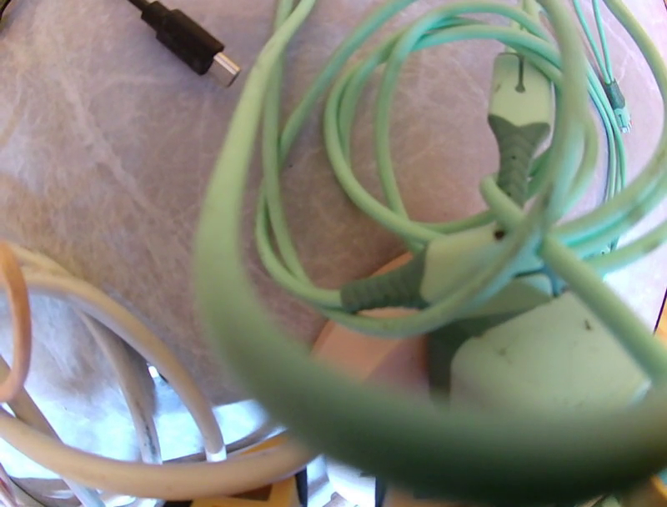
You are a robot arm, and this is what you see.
How much should the hand move in the plane perpendicular to the gripper's axis to point right at the black USB connector at (179, 32)? Answer in a sentence.
=> Move 3 cm left and 10 cm up to align with the black USB connector at (179, 32).
